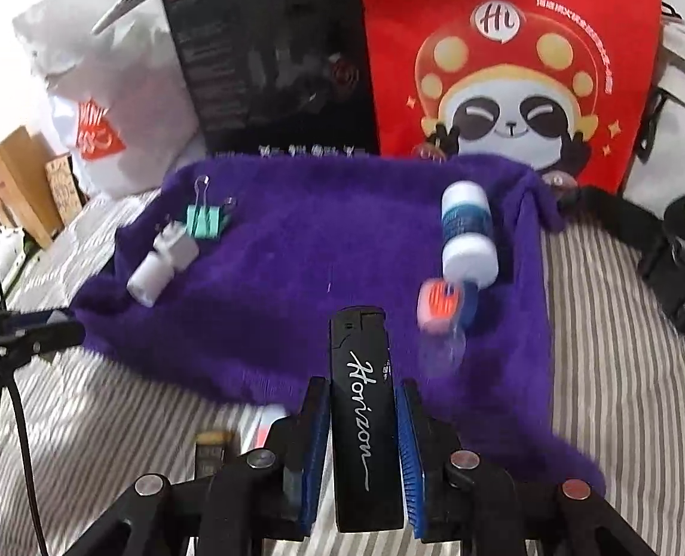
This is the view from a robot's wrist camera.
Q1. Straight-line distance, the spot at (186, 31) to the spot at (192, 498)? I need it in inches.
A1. 15.6 inches

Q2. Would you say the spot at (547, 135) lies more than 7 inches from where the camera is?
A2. Yes

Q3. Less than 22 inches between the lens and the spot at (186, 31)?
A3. Yes

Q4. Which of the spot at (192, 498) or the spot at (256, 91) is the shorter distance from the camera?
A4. The spot at (192, 498)

